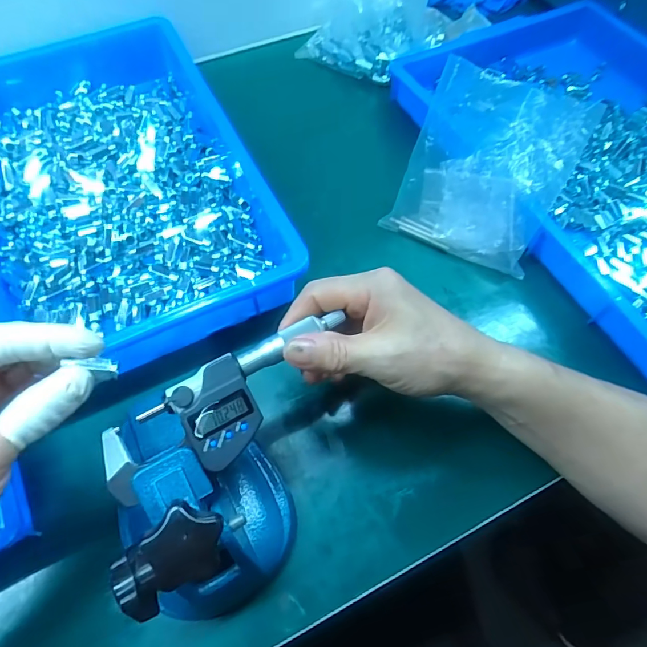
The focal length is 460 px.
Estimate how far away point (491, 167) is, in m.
0.377
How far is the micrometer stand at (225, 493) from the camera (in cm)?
27.1
